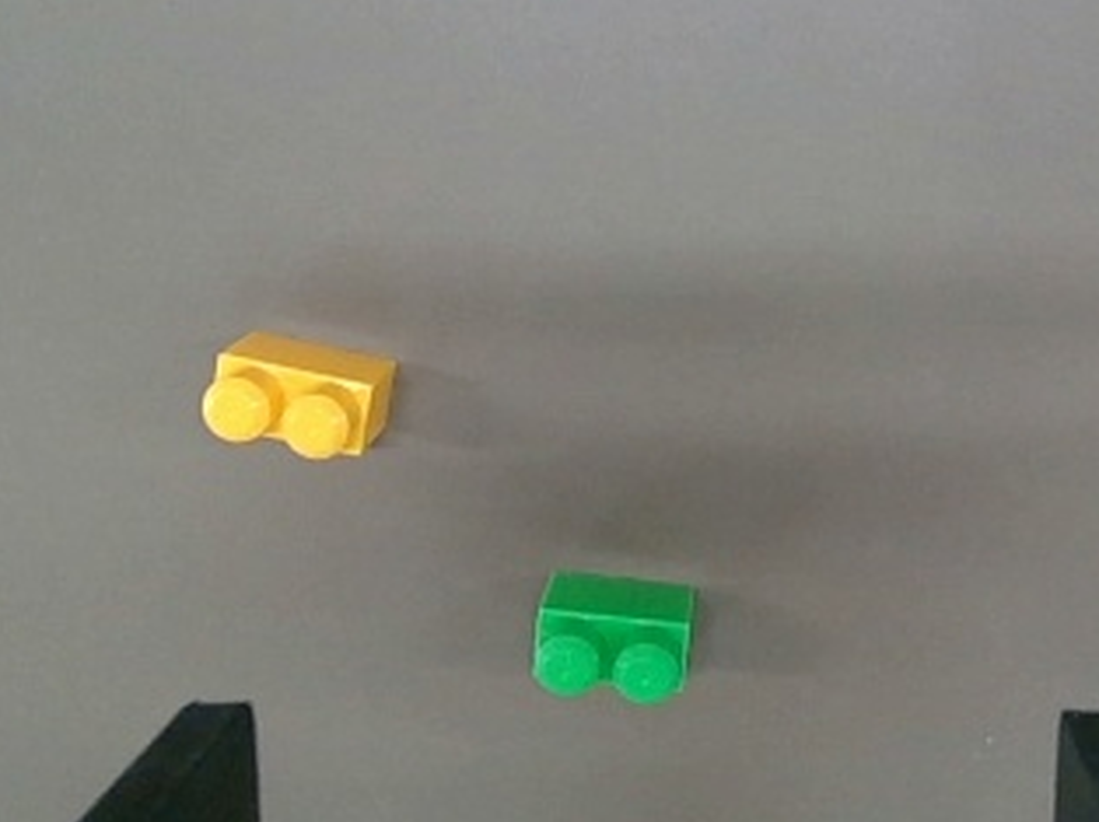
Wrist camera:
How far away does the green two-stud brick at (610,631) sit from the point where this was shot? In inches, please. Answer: Somewhere near 21.7 in.
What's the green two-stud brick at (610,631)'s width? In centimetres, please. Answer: My estimate is 6.1 cm.
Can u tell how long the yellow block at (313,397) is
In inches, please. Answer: 2.7 in or so.
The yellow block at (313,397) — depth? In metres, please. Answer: Roughly 0.523 m from the viewpoint.
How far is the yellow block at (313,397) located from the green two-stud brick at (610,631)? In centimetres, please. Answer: About 15.2 cm.
